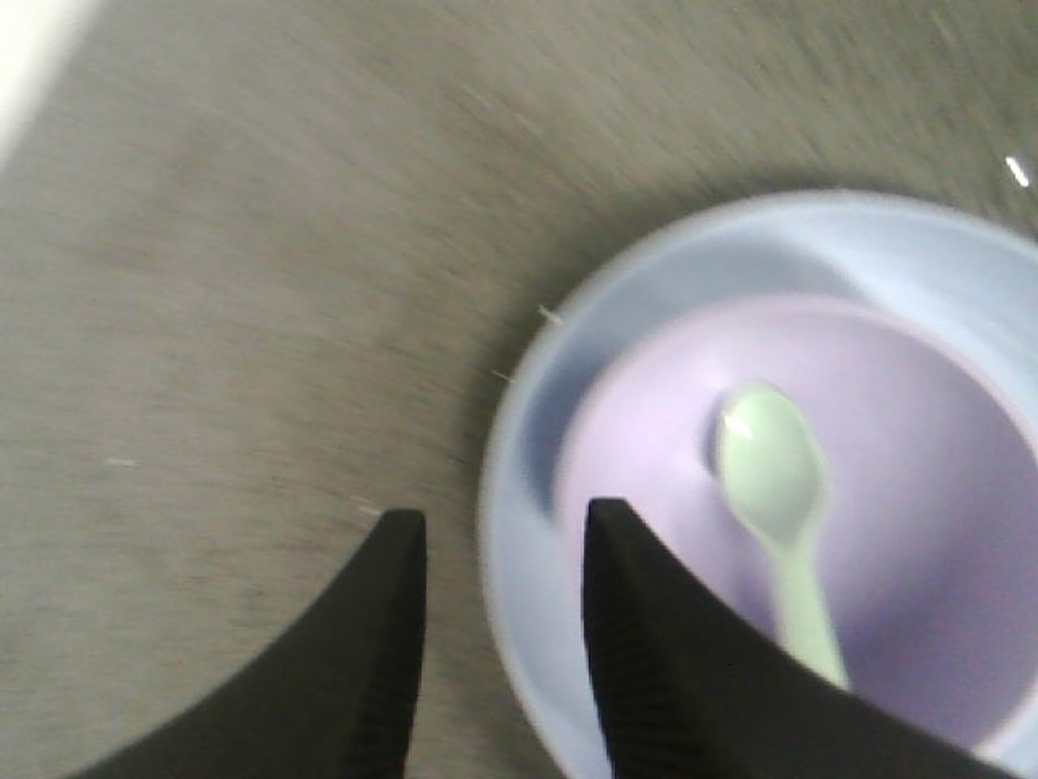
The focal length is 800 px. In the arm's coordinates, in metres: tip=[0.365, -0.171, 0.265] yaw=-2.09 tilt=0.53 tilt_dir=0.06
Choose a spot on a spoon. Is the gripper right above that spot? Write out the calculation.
Spoon: at (769, 461)
Spot straight below the gripper: (641, 470)
Error right in the picture ≈ 0.043 m
Error up in the picture ≈ 0.004 m
Picture right, in the arm's axes = (cos(yaw), sin(yaw)) = (cos(-2.09), sin(-2.09)) = (-0.496, -0.868)
Picture up, in the arm's axes = (-sin(yaw), cos(yaw)) = (0.868, -0.496)
Move = error right · picture right + error up · picture up = 0.043 · (-0.496, -0.868) + 0.004 · (0.868, -0.496) = (-0.018, -0.039) m
Goal = tip + move = (0.365, -0.171) + (-0.018, -0.039) = (0.347, -0.210) m
Distance to move = √((-0.018)² + (-0.039)²) = 0.043 m
Lined up (within 0.02 m)? 0.043 ≥ 0.02, so no
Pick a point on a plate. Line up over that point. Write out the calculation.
Plate: at (925, 263)
Spot straight below the gripper: (641, 470)
Error right in the picture ≈ 0.090 m
Error up in the picture ≈ 0.070 m
Picture right, in the arm's axes = (cos(yaw), sin(yaw)) = (cos(-2.09), sin(-2.09)) = (-0.496, -0.868)
Picture up, in the arm's axes = (-sin(yaw), cos(yaw)) = (0.868, -0.496)
Move = error right · picture right + error up · picture up = 0.090 · (-0.496, -0.868) + 0.070 · (0.868, -0.496) = (0.016, -0.113) m
Goal = tip + move = (0.365, -0.171) + (0.016, -0.113) = (0.381, -0.284) m
Distance to move = √(0.016² + (-0.113)²) = 0.114 m
Already lined up (within 0.02 m)? 0.114 ≥ 0.02, so no
